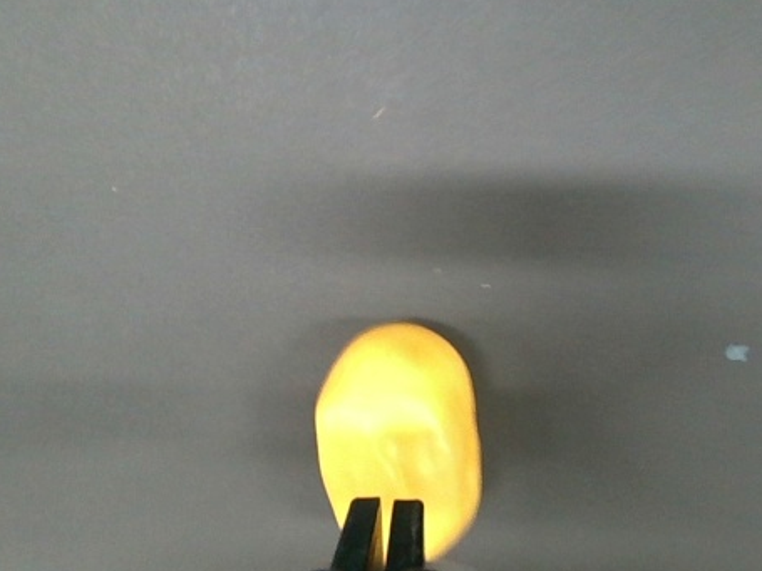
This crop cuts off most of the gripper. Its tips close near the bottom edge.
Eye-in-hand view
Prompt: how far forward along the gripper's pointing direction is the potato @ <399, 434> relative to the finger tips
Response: It's 4.4 centimetres.

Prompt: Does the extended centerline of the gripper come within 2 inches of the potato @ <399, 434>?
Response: Yes.

